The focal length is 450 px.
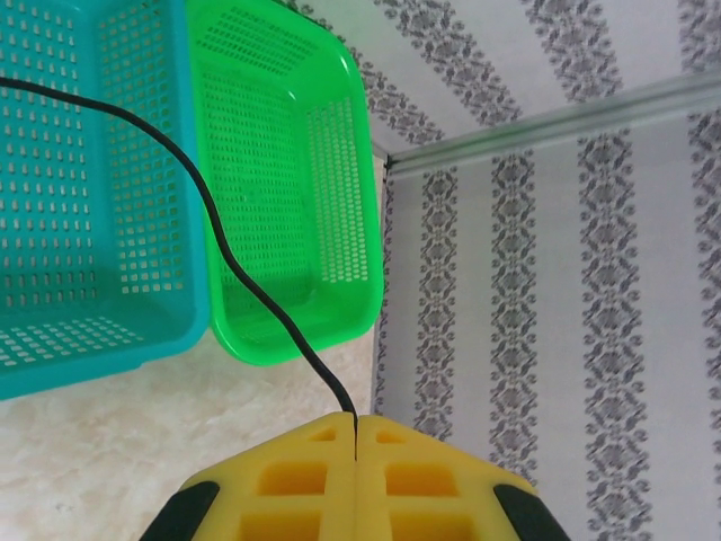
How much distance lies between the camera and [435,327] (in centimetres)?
76.3

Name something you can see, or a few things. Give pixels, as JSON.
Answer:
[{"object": "thin black cable", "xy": [261, 295]}]

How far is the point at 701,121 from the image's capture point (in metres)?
0.575

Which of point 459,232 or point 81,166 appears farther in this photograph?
point 459,232

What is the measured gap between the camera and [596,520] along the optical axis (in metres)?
0.569

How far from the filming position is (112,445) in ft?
1.328

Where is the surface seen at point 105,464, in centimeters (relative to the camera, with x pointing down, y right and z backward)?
(17.4, -22.6, -39.9)

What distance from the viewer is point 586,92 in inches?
24.52

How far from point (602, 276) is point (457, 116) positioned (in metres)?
0.326

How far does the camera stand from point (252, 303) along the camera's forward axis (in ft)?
1.761

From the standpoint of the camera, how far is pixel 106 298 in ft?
1.321

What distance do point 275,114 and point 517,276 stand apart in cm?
43.2

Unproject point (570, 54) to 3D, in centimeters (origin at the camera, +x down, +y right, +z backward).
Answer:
(-27.6, 27.3, -55.1)

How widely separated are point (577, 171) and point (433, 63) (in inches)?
10.74

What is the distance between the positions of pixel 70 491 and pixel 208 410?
14.4 centimetres

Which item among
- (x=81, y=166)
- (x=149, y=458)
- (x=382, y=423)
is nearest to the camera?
(x=382, y=423)

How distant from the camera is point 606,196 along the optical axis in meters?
0.631

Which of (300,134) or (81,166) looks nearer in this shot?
(81,166)
